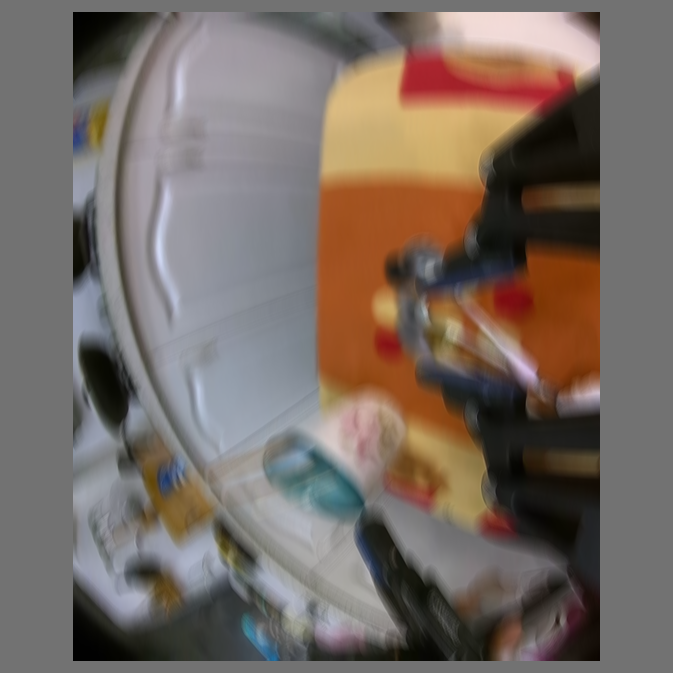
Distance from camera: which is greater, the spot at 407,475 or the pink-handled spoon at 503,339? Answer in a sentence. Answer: My answer is the spot at 407,475.
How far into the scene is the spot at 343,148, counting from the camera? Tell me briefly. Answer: Depth: 207 millimetres.
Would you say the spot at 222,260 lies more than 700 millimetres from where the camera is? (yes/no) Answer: No.
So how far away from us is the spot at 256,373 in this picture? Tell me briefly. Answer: Estimated at 702 millimetres.
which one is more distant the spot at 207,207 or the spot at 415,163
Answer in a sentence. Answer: The spot at 207,207 is the more distant one.
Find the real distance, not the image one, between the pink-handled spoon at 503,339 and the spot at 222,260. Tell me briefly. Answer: Approximately 564 millimetres.
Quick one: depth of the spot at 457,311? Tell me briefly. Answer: Estimated at 208 millimetres.
